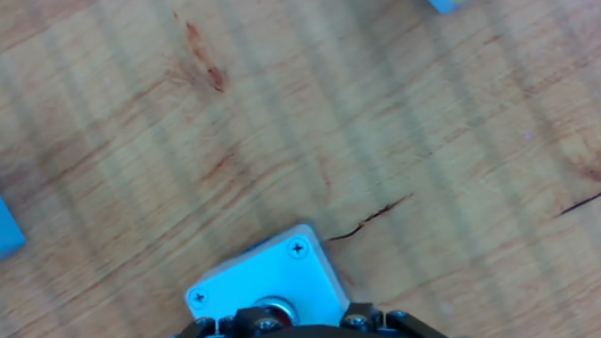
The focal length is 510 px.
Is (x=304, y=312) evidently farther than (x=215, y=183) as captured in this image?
No

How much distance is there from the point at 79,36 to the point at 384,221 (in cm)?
24.9

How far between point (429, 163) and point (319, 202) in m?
0.082

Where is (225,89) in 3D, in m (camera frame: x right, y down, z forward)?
(-0.052, -0.056, 0.363)

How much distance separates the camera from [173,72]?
0.364 meters

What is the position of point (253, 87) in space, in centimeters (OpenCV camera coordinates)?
(-3.3, -5.7, 36.2)

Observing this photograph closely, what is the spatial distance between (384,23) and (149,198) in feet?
0.672

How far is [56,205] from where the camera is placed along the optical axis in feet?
1.221

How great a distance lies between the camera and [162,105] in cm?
36.6

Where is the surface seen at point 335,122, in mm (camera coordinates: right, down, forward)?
(24, -33, 360)

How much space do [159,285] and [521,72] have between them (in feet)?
0.965

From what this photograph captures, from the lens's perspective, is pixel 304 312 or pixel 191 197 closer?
pixel 304 312

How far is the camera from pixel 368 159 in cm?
36.0

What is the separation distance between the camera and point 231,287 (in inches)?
11.10

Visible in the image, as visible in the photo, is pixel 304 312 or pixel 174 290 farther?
pixel 174 290

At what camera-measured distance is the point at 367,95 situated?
358mm

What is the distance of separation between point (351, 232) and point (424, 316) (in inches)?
3.12

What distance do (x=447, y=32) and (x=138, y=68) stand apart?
21.6 centimetres

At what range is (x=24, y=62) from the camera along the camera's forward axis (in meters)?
0.369

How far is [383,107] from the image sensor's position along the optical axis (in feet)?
1.173

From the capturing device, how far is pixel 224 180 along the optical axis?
0.365 meters
